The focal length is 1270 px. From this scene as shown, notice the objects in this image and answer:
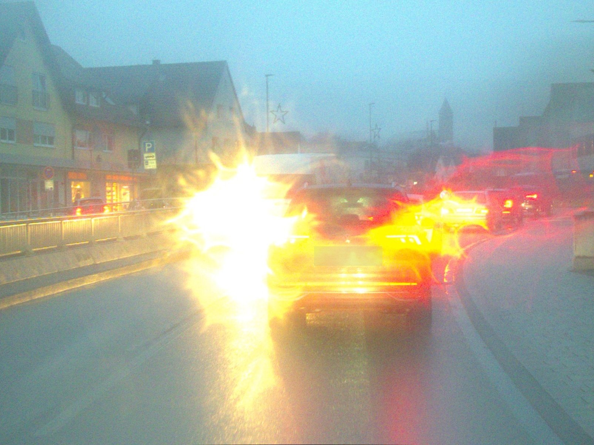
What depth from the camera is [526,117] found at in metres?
22.8

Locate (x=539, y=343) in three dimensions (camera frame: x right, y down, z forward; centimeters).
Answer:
(240, 119, 1257)

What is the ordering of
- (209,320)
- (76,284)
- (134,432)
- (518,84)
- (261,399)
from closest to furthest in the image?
(134,432) → (261,399) → (209,320) → (76,284) → (518,84)

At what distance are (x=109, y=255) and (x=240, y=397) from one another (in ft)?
55.6

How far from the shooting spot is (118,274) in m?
24.3

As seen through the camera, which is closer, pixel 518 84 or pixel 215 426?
pixel 215 426

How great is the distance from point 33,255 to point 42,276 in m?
0.41

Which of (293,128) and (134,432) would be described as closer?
(134,432)

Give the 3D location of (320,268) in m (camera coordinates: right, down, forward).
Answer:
(0.25, 0.47, 13.06)

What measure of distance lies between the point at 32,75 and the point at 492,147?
5221 cm

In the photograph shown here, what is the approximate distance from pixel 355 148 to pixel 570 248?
10.7m

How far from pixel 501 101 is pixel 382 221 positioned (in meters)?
10.3

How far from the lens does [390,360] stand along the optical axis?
12820mm

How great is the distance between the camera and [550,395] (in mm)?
9597

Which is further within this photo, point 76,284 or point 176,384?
point 76,284

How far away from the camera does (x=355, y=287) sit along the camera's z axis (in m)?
13.0

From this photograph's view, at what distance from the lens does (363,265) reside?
1316 centimetres

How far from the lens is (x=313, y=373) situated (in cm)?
1306

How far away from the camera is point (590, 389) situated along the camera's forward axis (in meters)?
9.75

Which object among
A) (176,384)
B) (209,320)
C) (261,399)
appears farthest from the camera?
(209,320)

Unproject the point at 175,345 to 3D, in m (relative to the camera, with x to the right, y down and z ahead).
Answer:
(-1.26, 1.27, 13.18)

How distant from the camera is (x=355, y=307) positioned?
13.0 meters

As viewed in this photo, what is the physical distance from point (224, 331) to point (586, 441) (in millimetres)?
6860
